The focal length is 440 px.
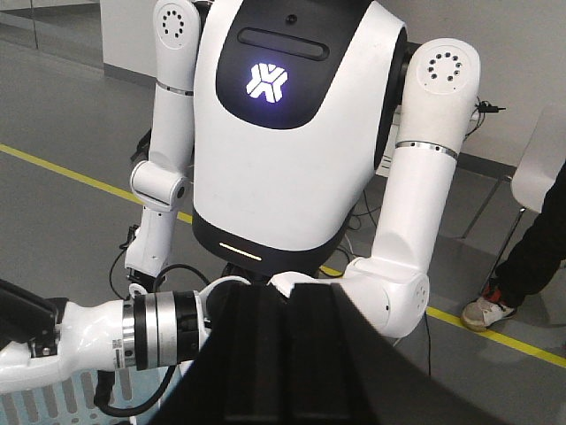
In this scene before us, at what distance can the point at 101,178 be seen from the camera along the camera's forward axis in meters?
2.508

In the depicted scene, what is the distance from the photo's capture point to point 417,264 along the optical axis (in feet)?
1.874

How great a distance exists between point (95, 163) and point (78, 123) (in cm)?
60.0

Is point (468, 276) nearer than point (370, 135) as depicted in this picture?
No

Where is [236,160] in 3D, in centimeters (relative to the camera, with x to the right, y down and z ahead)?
(-6.7, -5.5, 64.4)

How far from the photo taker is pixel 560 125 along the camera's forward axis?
212.0 centimetres

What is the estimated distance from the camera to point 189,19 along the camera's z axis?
2.295 ft

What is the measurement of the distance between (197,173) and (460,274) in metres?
1.943

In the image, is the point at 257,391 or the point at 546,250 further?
the point at 546,250

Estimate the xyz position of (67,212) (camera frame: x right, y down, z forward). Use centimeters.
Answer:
(-106.0, 7.1, 217.7)

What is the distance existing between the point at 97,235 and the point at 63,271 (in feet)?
0.896

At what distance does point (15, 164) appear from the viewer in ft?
8.097

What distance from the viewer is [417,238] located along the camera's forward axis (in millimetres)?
571

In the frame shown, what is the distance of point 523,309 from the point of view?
2.076 metres

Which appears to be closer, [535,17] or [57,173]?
[57,173]

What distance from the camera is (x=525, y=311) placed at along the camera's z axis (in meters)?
2.074

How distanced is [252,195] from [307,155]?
107mm

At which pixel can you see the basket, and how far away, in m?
(53,398), 0.583 m
